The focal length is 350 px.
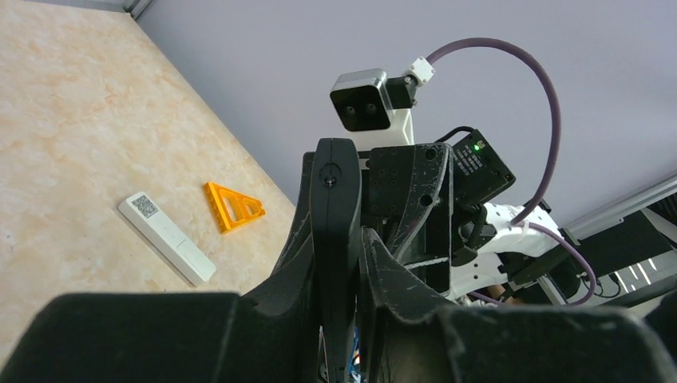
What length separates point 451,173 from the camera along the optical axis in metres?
0.248

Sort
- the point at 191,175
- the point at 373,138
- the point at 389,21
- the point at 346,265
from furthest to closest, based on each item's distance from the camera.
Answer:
1. the point at 389,21
2. the point at 191,175
3. the point at 373,138
4. the point at 346,265

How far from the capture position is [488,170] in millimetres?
295

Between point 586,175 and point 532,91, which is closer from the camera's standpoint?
point 532,91

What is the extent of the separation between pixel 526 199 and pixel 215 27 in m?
0.822

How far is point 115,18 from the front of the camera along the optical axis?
2.186 ft

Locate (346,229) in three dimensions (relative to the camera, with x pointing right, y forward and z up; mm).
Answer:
(0, 90, -10)

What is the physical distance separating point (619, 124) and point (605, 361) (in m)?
0.943

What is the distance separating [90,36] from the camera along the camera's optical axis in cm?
58.1

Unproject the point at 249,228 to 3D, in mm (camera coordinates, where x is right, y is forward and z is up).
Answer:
(-178, 650, -70)

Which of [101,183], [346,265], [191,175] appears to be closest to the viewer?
[346,265]

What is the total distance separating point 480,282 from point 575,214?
47.2cm

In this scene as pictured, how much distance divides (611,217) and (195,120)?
0.998 metres

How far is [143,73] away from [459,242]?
2.086 ft

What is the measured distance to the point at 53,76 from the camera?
18.69 inches

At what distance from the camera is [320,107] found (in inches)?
31.52

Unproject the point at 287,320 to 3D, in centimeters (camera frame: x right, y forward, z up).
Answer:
(-1.0, 6.1, -2.3)

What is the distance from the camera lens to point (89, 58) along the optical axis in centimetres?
54.8

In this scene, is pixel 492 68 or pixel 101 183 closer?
pixel 101 183

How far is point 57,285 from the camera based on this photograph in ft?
1.119

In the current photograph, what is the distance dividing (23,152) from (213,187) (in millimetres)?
259

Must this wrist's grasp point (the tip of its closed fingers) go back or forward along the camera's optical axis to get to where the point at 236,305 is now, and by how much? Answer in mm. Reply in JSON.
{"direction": "back", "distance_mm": 110}

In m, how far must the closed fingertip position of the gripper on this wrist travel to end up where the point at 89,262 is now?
0.369

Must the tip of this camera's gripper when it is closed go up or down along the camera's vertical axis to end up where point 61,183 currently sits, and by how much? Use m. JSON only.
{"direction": "up", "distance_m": 0.028}

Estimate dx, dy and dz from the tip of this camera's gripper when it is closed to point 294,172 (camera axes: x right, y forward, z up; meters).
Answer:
(-0.126, 0.720, 0.067)

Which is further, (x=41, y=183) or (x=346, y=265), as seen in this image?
(x=41, y=183)

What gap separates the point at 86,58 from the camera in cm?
54.4
